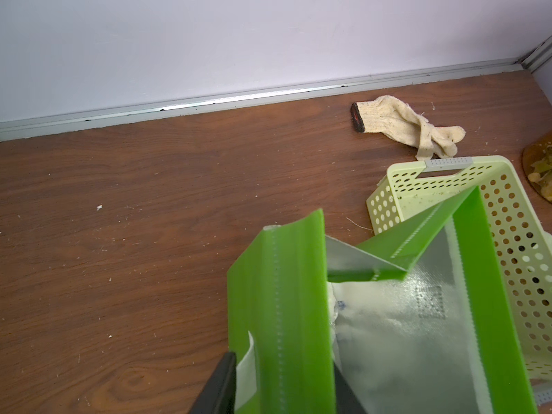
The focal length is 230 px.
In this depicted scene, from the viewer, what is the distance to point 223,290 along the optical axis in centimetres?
32.7

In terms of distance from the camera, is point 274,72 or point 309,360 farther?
point 274,72

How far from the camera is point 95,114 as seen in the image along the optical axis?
40.4cm

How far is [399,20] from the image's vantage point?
42.7 cm

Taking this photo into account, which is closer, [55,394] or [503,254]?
[55,394]

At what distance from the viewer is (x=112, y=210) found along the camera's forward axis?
350 mm

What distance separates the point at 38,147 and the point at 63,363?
1.029 ft

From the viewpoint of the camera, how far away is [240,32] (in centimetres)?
37.4

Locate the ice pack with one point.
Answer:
(369, 322)

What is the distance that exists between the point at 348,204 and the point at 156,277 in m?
0.322

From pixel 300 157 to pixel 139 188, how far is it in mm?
274

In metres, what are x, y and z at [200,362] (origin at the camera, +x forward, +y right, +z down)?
(0.291, -0.100, 0.192)

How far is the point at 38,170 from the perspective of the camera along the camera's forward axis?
0.359 metres

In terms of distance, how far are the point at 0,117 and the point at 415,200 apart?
707 millimetres

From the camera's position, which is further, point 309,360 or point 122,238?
point 122,238

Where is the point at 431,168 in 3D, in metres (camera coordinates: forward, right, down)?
(0.351, 0.229, -0.052)

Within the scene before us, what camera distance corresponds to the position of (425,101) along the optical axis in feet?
1.699

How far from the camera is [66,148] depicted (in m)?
0.378
